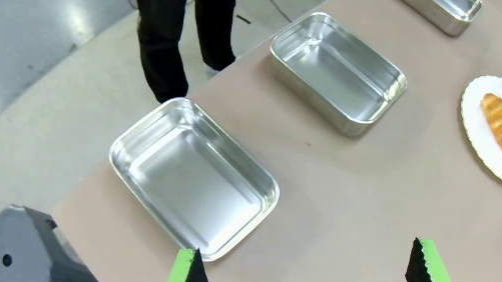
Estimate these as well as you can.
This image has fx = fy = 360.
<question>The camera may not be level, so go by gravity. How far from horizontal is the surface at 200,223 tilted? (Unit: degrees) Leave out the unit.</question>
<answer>5</answer>
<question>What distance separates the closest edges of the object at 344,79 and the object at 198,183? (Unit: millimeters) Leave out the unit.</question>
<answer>121</answer>
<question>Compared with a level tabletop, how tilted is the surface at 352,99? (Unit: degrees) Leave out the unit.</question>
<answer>3</answer>
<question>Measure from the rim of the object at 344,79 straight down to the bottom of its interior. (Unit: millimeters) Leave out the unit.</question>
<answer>47</answer>
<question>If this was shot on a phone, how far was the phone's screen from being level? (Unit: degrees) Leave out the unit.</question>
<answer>27</answer>
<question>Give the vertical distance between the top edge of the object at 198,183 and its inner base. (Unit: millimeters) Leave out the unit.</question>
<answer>43</answer>
